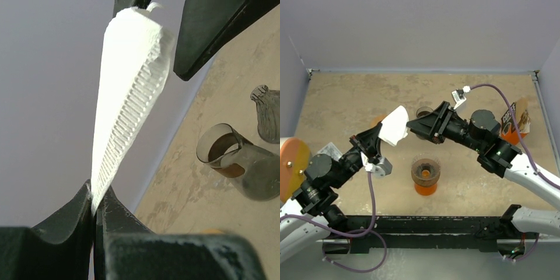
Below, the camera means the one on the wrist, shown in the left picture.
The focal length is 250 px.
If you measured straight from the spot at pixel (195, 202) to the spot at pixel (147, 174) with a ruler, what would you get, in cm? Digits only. 24.6
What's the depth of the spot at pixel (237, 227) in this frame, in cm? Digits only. 45.5
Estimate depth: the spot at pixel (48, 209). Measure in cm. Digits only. 66.3
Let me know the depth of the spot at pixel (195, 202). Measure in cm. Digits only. 56.4
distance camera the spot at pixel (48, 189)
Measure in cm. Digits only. 65.7
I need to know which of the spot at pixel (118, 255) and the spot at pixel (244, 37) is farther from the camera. spot at pixel (244, 37)
